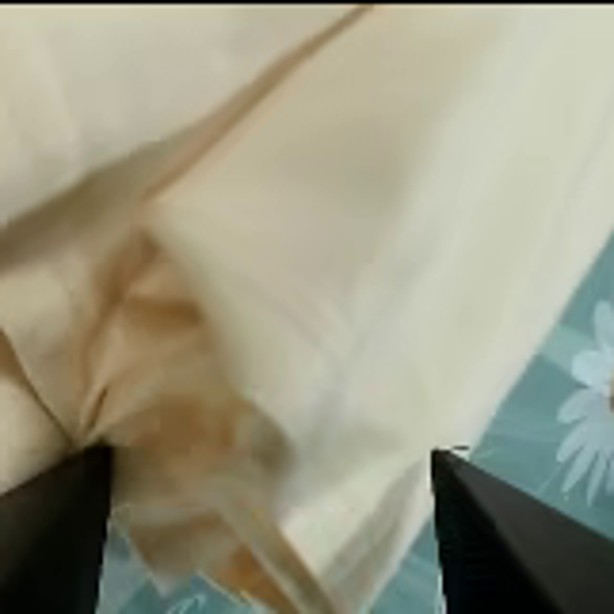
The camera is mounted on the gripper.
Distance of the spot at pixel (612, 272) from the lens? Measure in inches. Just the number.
14.1

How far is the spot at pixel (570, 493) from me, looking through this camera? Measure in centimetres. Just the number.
38.9

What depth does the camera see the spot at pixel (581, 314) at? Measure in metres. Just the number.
0.349

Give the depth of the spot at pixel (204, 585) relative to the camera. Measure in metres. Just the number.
0.235

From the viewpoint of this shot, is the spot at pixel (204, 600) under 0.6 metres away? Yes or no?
yes

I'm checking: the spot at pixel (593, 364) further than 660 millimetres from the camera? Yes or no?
no

